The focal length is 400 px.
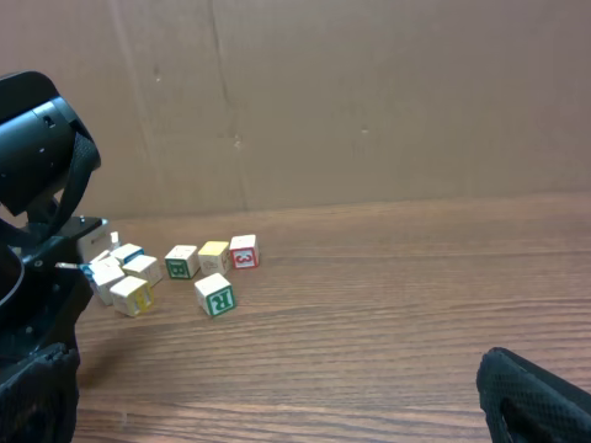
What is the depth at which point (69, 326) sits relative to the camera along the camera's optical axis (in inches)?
10.41

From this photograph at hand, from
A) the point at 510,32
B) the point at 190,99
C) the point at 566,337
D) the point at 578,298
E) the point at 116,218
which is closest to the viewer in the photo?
the point at 566,337

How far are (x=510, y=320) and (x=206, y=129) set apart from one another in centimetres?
46.4

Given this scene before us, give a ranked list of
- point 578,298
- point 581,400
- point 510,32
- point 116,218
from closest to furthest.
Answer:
point 581,400 → point 578,298 → point 510,32 → point 116,218

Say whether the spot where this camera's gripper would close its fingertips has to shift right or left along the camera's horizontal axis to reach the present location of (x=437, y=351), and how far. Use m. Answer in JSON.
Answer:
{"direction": "right", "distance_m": 0.121}

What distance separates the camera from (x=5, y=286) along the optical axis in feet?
0.796

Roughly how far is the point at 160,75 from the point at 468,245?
476mm

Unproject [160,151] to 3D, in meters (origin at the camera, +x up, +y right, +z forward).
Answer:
(0.109, -0.212, 0.623)

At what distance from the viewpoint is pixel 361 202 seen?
0.616m

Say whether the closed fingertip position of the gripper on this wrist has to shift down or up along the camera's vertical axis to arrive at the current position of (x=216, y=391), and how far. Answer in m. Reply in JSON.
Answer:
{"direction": "down", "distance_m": 0.104}

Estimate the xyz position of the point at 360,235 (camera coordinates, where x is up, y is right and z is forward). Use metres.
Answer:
(-0.019, 0.085, 0.529)

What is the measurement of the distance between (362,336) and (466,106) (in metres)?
0.357

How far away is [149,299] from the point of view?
1.439ft

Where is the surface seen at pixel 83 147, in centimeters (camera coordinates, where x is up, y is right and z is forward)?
(4.4, -12.5, 23.1)

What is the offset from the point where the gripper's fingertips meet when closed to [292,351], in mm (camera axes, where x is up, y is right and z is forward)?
(-81, -1, 259)

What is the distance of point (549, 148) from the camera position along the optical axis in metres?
0.549

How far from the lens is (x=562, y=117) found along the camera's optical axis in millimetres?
531

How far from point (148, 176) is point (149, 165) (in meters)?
0.019

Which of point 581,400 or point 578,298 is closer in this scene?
point 581,400

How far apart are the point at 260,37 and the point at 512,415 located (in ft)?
1.780

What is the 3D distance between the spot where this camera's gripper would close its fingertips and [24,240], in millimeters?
244

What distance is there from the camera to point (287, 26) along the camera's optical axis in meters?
0.525

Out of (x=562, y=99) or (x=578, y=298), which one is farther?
(x=562, y=99)

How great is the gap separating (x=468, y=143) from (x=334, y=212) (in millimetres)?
212

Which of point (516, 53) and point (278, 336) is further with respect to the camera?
point (516, 53)

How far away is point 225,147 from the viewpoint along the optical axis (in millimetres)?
606

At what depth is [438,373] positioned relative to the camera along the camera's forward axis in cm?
31.5
